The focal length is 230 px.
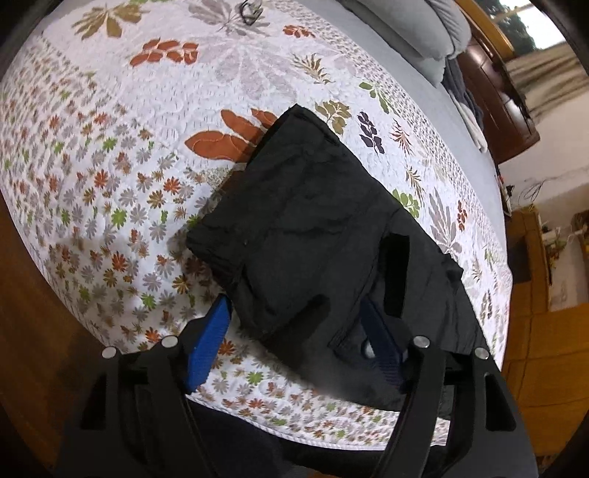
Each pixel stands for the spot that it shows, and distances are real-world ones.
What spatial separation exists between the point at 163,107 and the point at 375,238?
22.7cm

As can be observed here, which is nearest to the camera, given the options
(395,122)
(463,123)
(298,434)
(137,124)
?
(137,124)

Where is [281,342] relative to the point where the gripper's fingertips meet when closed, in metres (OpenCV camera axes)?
(-0.010, 0.037, 0.019)

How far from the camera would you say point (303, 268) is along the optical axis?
0.154 m

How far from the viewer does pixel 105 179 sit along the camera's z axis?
122 mm

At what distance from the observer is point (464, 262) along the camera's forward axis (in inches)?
17.33

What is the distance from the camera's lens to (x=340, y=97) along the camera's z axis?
31.9 centimetres

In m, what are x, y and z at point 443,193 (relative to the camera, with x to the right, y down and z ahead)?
(0.367, -0.121, 0.466)

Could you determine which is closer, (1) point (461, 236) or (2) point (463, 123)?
(1) point (461, 236)

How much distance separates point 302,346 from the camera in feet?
0.494

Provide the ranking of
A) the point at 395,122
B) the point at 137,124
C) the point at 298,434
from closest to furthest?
the point at 137,124
the point at 298,434
the point at 395,122

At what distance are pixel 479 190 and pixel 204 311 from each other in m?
1.001

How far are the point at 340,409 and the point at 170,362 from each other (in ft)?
0.726

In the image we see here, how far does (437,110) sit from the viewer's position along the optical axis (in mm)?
652

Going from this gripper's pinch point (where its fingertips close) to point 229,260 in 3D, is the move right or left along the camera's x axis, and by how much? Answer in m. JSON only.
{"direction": "left", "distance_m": 0.038}

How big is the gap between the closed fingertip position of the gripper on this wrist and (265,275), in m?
0.025

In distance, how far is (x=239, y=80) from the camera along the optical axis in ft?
0.683

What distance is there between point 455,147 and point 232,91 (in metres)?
0.810

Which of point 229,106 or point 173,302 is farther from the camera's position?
point 229,106

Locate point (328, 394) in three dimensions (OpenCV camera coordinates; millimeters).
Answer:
(33, 156, 191)

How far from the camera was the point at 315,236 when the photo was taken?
0.162m

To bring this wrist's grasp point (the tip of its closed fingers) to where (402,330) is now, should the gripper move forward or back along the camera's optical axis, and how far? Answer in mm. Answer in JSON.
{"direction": "back", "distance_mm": 48}

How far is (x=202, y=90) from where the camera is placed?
0.176m

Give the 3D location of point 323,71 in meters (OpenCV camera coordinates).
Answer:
(0.048, -0.305, 0.317)

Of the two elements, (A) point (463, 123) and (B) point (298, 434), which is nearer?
(B) point (298, 434)

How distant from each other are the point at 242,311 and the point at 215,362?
6.0 cm

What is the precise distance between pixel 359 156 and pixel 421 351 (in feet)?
0.932
